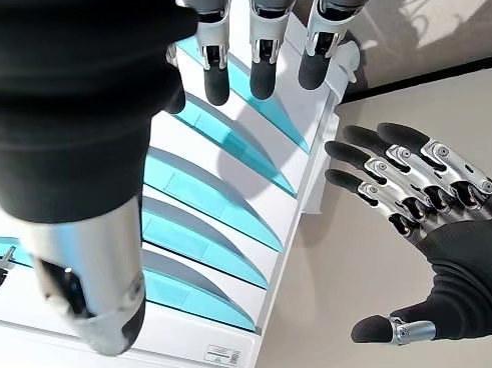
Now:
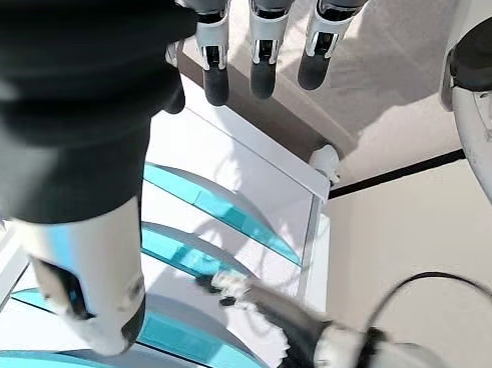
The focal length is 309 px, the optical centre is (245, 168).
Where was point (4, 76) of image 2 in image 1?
on the gripper
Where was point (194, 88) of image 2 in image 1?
out of view
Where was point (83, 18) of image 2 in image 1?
on the gripper
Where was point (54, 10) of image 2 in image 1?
on the gripper
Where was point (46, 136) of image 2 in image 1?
on the gripper
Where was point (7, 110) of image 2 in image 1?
on the gripper
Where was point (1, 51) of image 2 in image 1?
on the gripper
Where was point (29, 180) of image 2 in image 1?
on the gripper
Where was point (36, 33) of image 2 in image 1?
on the gripper
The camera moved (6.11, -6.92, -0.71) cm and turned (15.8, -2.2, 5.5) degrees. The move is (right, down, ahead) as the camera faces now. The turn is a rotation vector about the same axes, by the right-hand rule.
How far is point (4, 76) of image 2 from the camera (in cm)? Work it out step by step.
Same point in image 1: it moves with the camera, so can't triangulate
Depth by eye ≈ 4.0 cm
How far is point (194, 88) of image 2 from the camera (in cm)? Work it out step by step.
Same point in image 1: out of view, so can't triangulate
Depth by eye ≈ 68.7 cm
